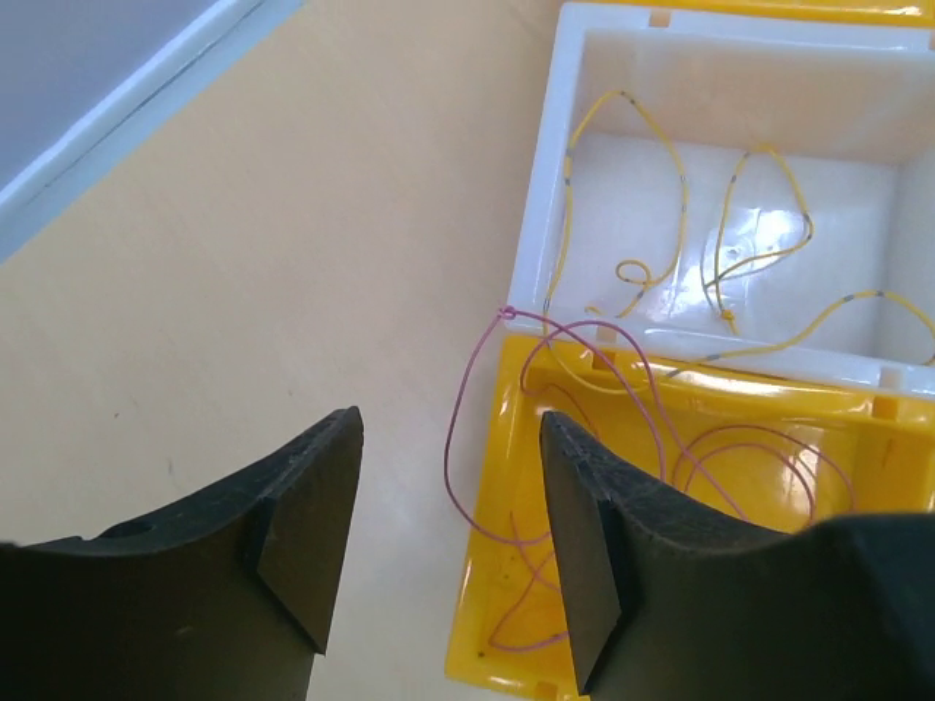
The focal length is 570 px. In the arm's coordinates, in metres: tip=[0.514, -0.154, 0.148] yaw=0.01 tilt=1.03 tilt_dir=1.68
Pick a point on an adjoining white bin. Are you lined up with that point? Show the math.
Adjoining white bin: pixel (839, 95)
Going straight down, the gripper lands at: (481, 425)
Offset right in the picture ≈ 0.136 m
Offset up in the picture ≈ 0.125 m
Picture right, in the arm's axes = (cos(yaw), sin(yaw)) = (cos(0.01), sin(0.01)) = (1.000, 0.010)
Picture up, in the arm's axes = (-sin(yaw), cos(yaw)) = (-0.010, 1.000)
Move = offset right · picture right + offset up · picture up = 0.136 · (1.000, 0.010) + 0.125 · (-0.010, 1.000) = (0.135, 0.126) m
New position = tip + move = (0.514, -0.154) + (0.135, 0.126) = (0.649, -0.028) m
Distance to move = √(0.135² + 0.126²) = 0.185 m
Lined up (within 0.02 m)? 0.185 ≥ 0.02, so no
